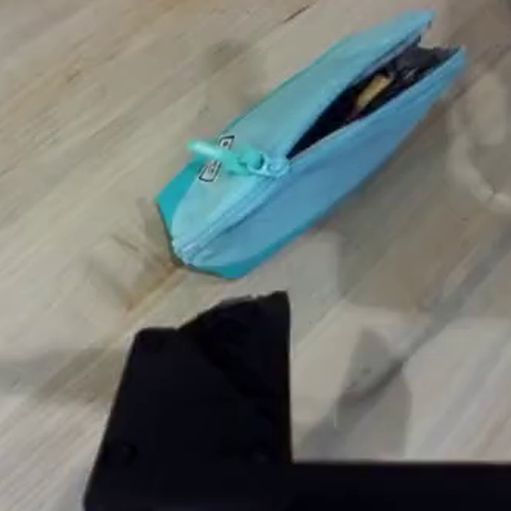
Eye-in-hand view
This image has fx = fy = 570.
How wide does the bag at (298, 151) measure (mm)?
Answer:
77 mm
